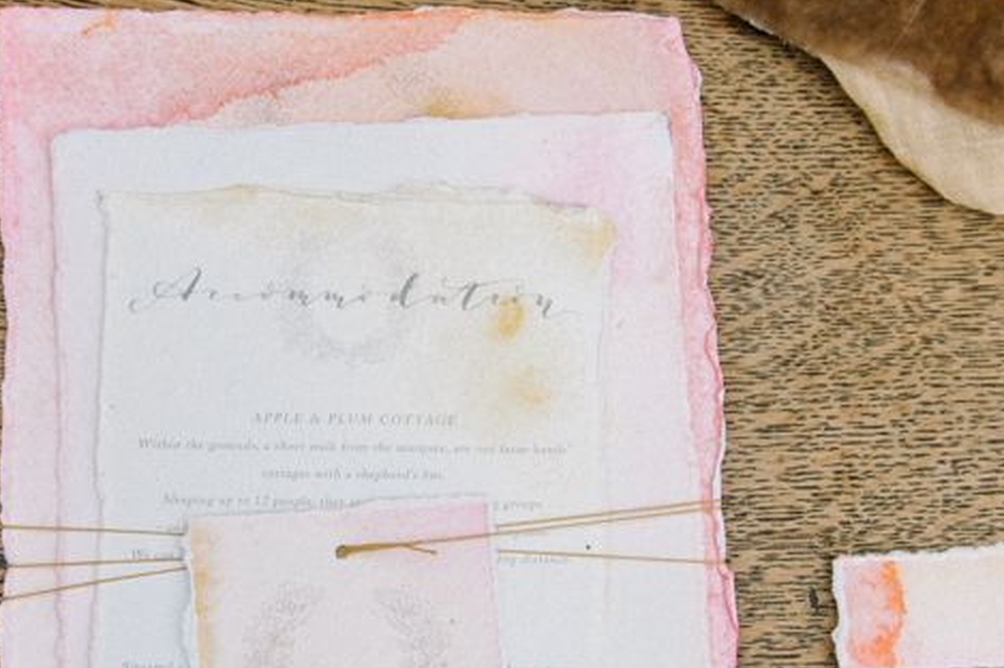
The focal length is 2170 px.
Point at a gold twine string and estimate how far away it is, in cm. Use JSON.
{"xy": [375, 544], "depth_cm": 43.7}
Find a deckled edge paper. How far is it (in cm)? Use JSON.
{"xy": [279, 86], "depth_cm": 44.8}
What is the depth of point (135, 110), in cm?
44.7
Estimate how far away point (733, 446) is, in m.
0.449
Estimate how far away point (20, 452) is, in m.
0.439
